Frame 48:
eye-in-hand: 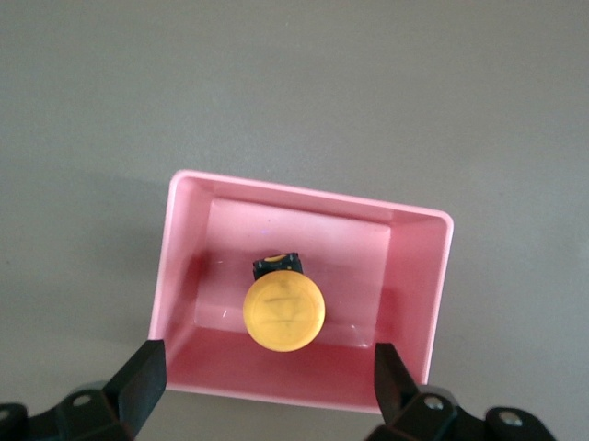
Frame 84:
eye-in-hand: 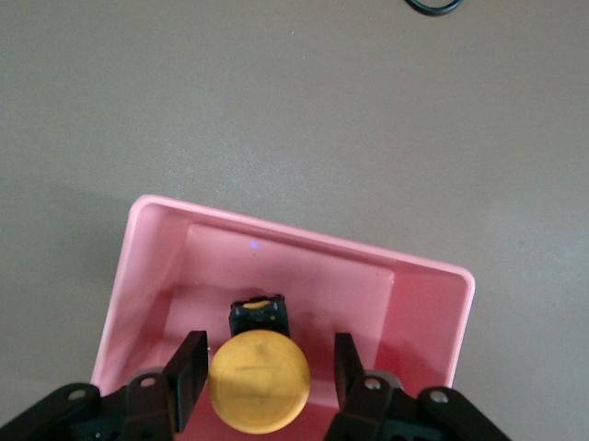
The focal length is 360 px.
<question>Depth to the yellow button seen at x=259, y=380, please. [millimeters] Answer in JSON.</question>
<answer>{"estimate_mm": 130}</answer>
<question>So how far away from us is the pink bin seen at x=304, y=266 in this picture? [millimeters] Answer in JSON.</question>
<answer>{"estimate_mm": 212}</answer>
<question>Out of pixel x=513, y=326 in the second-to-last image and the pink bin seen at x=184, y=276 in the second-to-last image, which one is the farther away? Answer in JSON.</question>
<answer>{"estimate": "pixel x=513, y=326 in the second-to-last image"}</answer>
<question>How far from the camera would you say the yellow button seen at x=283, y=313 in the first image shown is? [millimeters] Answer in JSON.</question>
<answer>{"estimate_mm": 166}</answer>
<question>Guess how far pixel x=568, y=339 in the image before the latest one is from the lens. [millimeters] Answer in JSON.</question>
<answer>{"estimate_mm": 264}</answer>
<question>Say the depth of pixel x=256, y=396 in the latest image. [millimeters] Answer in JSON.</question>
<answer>{"estimate_mm": 130}</answer>
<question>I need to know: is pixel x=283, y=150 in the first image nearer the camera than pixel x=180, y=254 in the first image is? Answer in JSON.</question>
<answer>{"estimate": false}</answer>
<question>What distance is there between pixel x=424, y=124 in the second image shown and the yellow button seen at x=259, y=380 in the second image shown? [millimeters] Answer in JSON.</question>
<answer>{"estimate_mm": 175}</answer>
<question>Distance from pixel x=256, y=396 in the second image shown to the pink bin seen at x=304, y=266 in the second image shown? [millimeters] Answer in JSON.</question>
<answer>{"estimate_mm": 92}</answer>
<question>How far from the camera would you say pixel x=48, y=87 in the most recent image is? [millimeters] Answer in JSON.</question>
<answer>{"estimate_mm": 201}</answer>
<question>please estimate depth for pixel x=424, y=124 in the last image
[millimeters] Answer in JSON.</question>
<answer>{"estimate_mm": 219}</answer>
